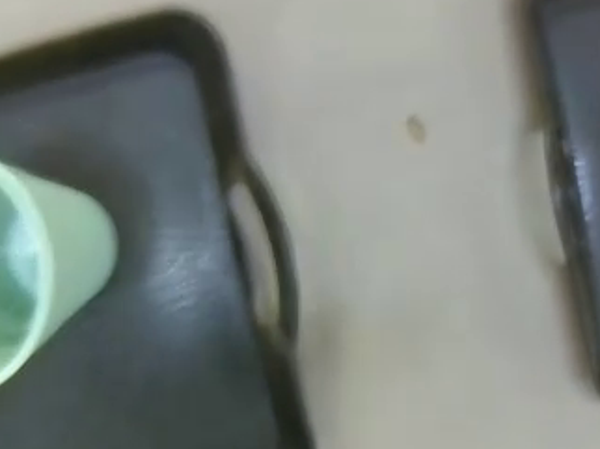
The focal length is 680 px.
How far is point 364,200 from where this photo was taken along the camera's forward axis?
408 millimetres

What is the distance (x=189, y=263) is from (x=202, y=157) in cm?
6.1

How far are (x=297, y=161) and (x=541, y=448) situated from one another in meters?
0.262

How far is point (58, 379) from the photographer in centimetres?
37.0

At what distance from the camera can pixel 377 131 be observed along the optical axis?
1.337 ft

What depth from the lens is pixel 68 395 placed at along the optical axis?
1.220 ft

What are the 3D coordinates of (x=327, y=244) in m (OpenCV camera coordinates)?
(0.016, 0.012, 0.404)

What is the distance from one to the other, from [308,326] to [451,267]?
9.9cm

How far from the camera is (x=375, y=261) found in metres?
0.410

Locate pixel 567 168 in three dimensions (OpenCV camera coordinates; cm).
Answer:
(17.1, -3.8, 41.2)

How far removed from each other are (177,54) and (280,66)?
6.1 centimetres

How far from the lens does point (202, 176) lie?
0.386 m

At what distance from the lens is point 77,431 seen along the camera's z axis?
1.225ft

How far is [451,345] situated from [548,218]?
10.8cm

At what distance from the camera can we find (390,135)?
40.9cm

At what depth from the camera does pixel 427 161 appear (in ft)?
1.357

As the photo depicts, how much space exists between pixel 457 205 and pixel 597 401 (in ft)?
0.596

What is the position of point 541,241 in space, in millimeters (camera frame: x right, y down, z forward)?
(160, 10, 430)
